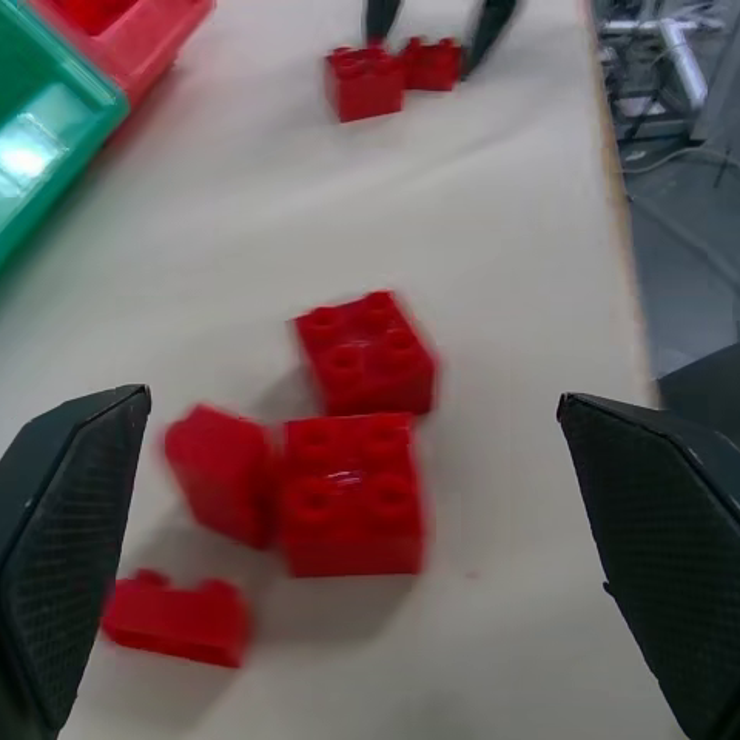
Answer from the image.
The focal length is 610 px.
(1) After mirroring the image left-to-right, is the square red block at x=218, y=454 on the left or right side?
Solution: Right
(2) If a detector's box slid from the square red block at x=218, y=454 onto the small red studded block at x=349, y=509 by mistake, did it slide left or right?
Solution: Right
